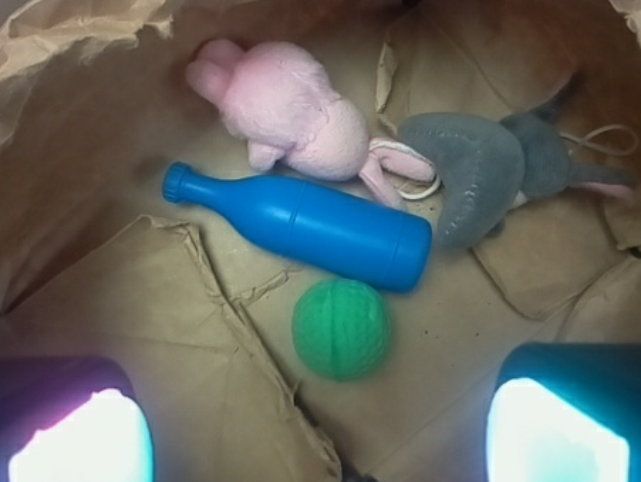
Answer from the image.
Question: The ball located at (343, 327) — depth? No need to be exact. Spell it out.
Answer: one hundred seventy-one millimetres

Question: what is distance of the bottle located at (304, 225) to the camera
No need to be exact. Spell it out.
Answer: one hundred eighty-three millimetres

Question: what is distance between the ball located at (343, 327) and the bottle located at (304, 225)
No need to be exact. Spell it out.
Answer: forty-two millimetres

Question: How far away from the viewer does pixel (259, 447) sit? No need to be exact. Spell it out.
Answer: one hundred ninety-five millimetres

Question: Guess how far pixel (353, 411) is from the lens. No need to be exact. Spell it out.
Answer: two hundred one millimetres

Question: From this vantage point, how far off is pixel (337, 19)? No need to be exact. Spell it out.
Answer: two hundred five millimetres

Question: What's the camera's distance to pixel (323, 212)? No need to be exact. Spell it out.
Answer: one hundred eighty-three millimetres

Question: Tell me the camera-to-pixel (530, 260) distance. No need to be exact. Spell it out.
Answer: two hundred six millimetres

